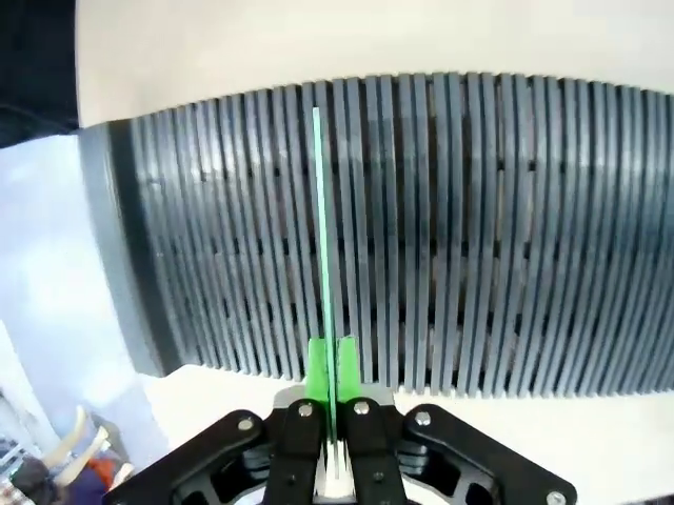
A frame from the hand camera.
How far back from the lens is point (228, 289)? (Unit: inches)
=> 9.1 in.
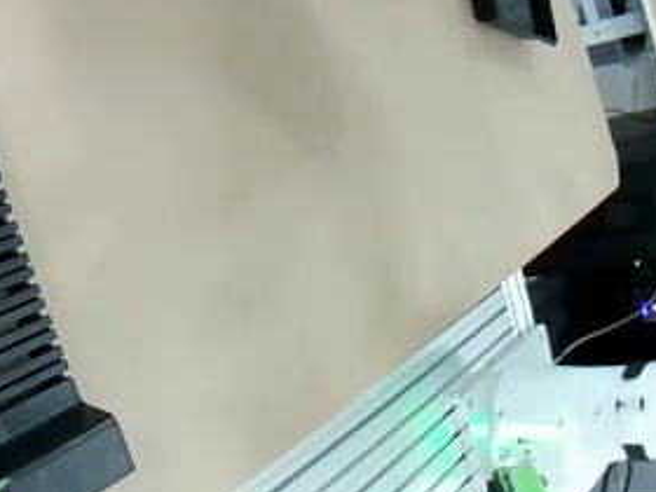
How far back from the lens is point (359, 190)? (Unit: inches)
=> 24.6 in.
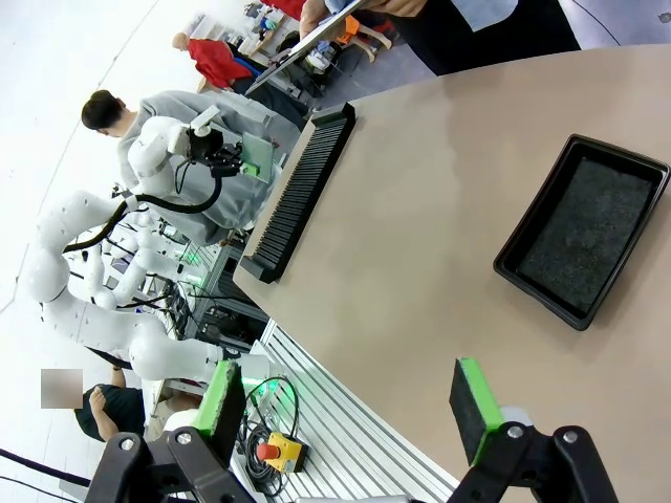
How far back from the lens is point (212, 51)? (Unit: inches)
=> 117.6 in.
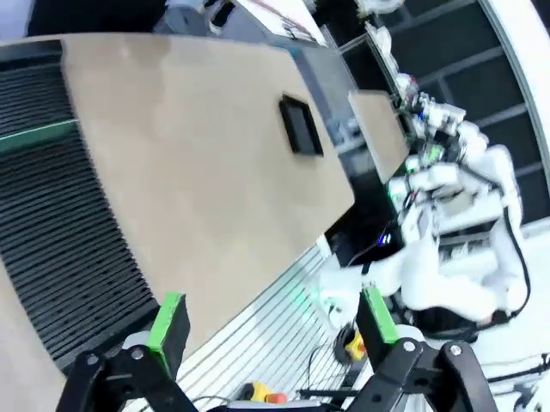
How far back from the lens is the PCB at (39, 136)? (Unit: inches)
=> 13.0 in.
